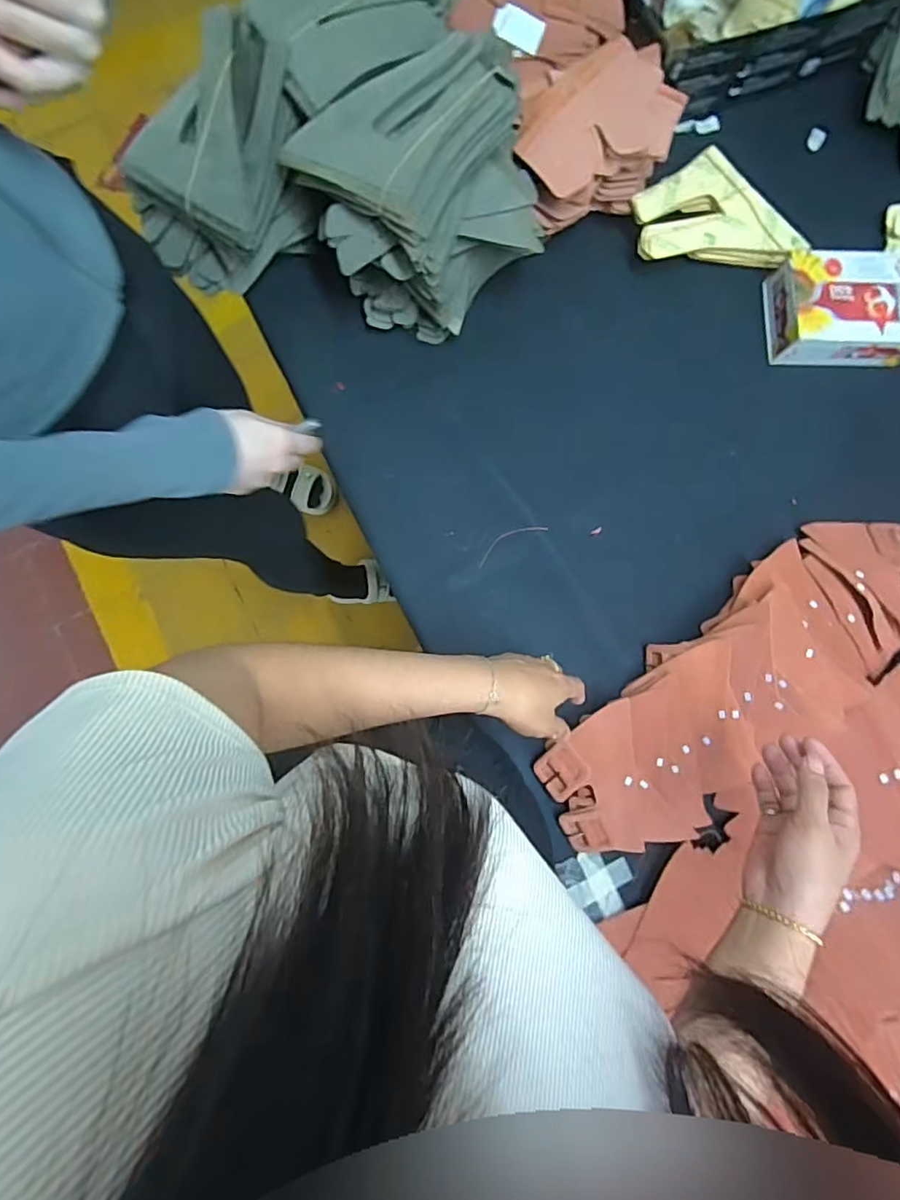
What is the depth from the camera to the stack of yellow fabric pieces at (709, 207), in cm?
69.9
